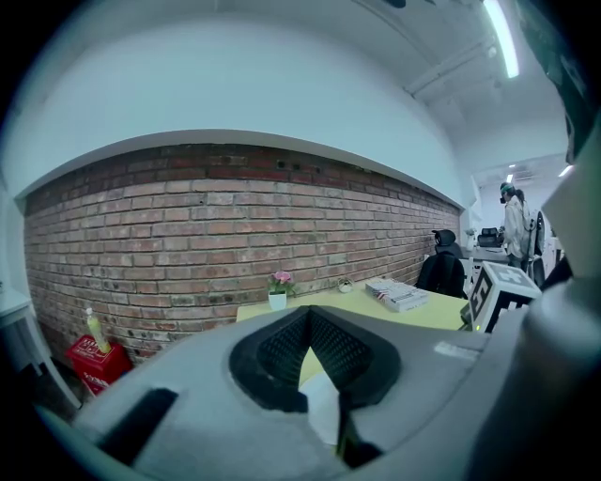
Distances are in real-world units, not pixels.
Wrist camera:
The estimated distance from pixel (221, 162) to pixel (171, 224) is thirty-three centimetres.
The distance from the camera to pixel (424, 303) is forty-two centimetres.
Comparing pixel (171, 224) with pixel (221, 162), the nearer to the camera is pixel (171, 224).
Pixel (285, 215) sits sixty-two centimetres from the camera.
